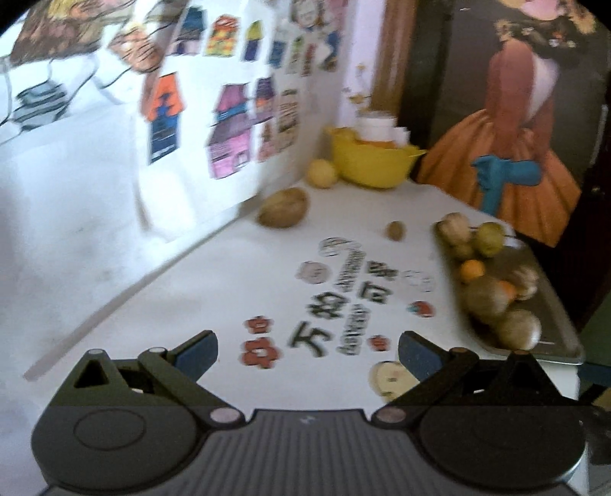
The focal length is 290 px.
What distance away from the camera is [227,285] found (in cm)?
27.7

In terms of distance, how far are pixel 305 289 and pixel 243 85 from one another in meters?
0.24

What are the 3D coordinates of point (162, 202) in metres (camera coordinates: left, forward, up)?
(0.136, 0.235, 0.058)

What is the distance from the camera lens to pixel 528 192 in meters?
0.71

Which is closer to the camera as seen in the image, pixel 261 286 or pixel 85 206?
pixel 85 206

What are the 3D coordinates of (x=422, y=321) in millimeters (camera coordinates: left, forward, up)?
(-121, 278, -59)

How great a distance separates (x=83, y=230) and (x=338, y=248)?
293 mm

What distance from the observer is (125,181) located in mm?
195

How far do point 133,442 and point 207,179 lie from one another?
0.29 m

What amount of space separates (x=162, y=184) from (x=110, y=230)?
0.214 ft

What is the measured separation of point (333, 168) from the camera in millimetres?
518

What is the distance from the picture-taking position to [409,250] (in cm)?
39.2

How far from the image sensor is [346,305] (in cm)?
28.2

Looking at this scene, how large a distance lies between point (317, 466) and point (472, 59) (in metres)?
0.99

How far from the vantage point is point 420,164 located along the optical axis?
2.776 ft

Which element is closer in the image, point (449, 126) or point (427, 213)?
point (427, 213)

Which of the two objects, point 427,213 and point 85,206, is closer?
point 85,206

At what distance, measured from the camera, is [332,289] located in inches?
11.80

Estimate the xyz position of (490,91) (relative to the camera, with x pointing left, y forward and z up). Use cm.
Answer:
(-56.4, 61.1, 53.5)

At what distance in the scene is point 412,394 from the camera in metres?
0.07

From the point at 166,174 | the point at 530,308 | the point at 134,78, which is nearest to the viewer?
the point at 134,78

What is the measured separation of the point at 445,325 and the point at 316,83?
0.46 m

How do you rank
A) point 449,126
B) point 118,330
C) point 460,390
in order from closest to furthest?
point 460,390
point 118,330
point 449,126
